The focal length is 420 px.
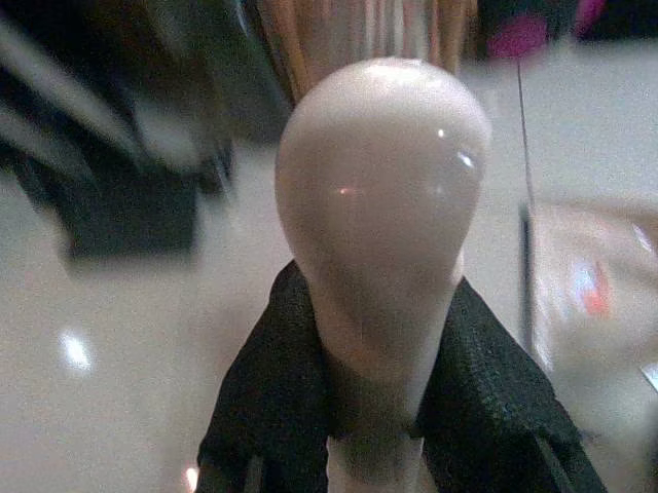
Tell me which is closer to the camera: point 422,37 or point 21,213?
point 422,37

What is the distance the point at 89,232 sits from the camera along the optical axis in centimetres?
76.6

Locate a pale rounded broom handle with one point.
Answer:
(379,205)

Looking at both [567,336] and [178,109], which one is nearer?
[567,336]

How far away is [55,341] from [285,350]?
2.937 ft

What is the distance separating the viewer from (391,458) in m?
0.074

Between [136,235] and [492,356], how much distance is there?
78.2 centimetres

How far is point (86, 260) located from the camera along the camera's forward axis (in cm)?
77.9

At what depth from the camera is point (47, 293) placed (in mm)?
802

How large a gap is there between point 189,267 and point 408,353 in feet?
2.447

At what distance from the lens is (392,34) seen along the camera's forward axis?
22.28 inches

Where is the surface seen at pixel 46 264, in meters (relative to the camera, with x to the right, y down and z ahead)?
(-0.556, 0.032, 0.817)

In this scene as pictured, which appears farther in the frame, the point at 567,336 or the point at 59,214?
the point at 59,214

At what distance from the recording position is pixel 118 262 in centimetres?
76.3

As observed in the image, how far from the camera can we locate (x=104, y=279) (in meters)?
0.784

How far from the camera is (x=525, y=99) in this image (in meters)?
0.715

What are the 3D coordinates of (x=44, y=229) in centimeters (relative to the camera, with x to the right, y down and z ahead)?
(-57.3, -3.7, 83.6)

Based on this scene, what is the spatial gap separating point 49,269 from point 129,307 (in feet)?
0.647
